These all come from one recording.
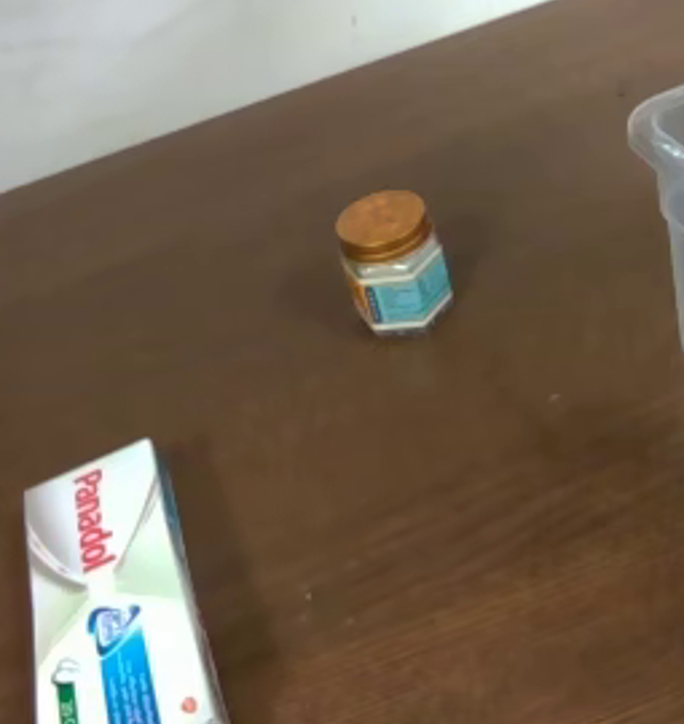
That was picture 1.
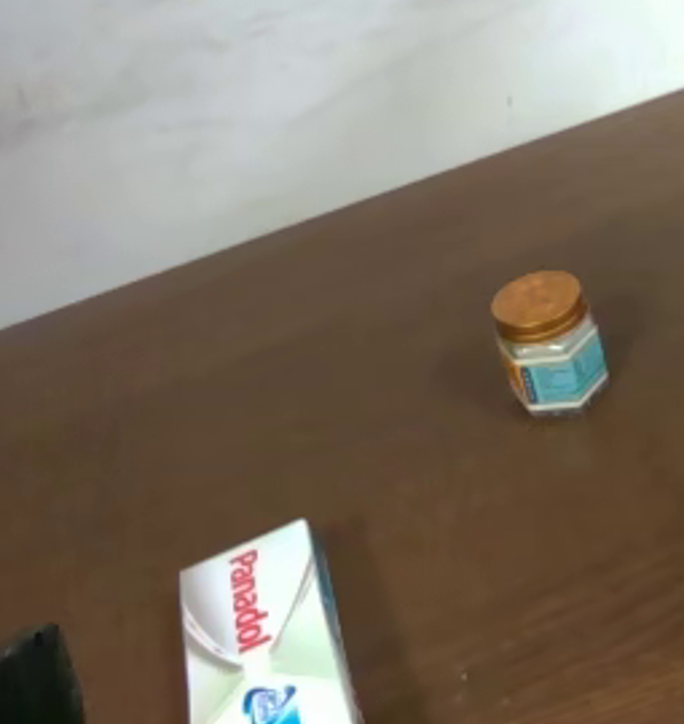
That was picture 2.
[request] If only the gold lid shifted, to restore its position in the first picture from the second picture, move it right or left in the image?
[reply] left
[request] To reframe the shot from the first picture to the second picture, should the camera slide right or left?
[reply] left
